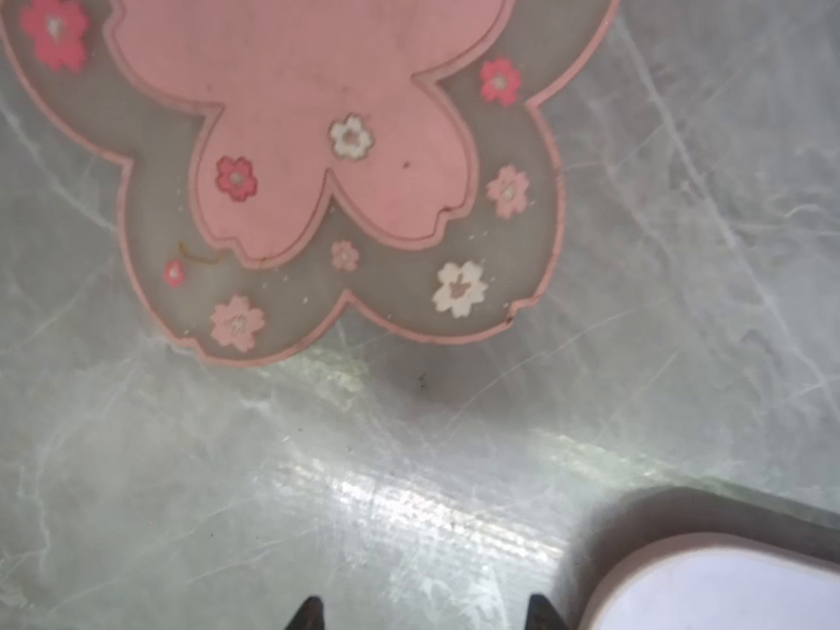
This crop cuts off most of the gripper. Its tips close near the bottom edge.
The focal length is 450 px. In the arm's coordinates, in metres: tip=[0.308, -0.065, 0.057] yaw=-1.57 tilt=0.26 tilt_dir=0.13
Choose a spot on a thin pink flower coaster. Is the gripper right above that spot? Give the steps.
Thin pink flower coaster: pixel (332, 150)
Going straight down, the gripper lands at: (426, 508)
Offset right in the image ≈ -0.025 m
Offset up in the image ≈ 0.097 m
Image right, in the arm's axes = (cos(yaw), sin(yaw)) = (cos(-1.57), sin(-1.57)) = (0.001, -1.000)
Image up, in the arm's axes = (-sin(yaw), cos(yaw)) = (1.000, 0.001)
Move = offset right × image right + offset up × image up = -0.025 × (0.001, -1.000) + 0.097 × (1.000, 0.001) = (0.097, 0.025) m
Goal = tip + move = (0.308, -0.065) + (0.097, 0.025) = (0.405, -0.040) m
Length of the move = √(0.097² + 0.025²) = 0.100 m
Lined up (within 0.02 m)? 0.100 ≥ 0.02, so no
